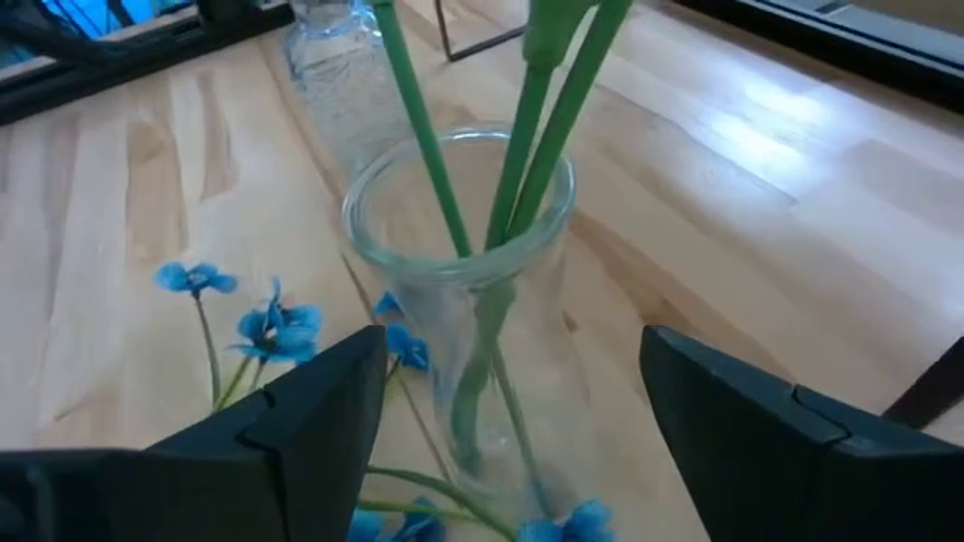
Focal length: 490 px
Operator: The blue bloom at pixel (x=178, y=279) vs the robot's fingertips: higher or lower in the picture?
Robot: Higher
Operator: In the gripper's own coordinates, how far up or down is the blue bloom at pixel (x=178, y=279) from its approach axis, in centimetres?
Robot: 3.5 down
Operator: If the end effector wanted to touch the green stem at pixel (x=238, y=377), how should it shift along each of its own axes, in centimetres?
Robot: 13.2 left / 8.2 down / 11.3 forward
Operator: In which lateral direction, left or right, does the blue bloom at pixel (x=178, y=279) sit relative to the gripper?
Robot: left
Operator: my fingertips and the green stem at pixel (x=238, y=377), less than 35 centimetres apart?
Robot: Yes
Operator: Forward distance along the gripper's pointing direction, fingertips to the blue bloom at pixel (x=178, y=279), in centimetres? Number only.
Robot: 12.8
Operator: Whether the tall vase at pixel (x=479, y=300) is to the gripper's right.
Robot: No
